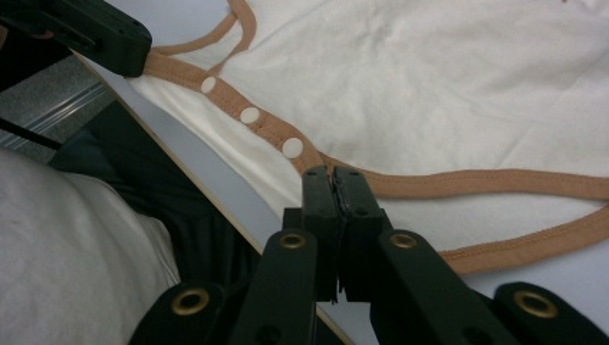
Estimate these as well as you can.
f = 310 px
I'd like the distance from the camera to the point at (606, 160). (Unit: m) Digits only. 0.150
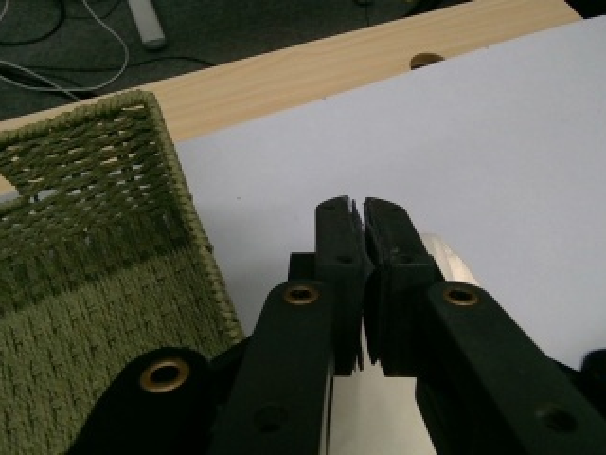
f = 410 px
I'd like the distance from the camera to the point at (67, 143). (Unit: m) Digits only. 0.241
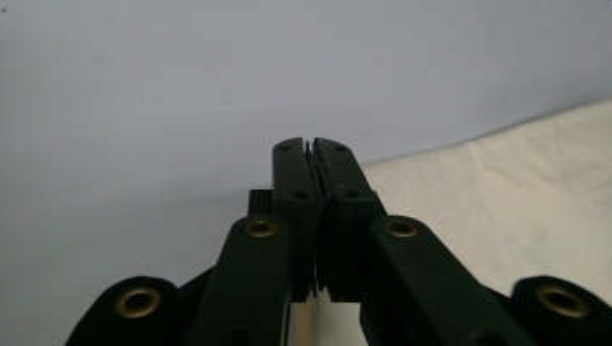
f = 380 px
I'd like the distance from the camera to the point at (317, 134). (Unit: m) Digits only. 0.194
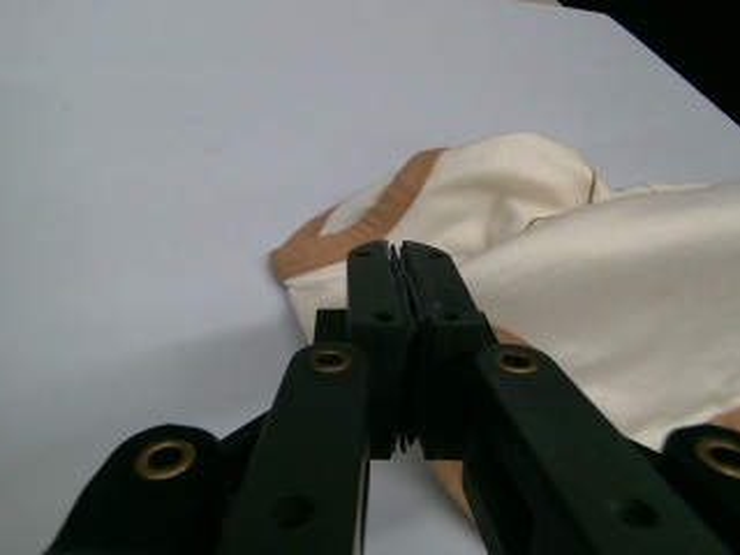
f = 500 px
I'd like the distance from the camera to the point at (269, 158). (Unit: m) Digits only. 0.232
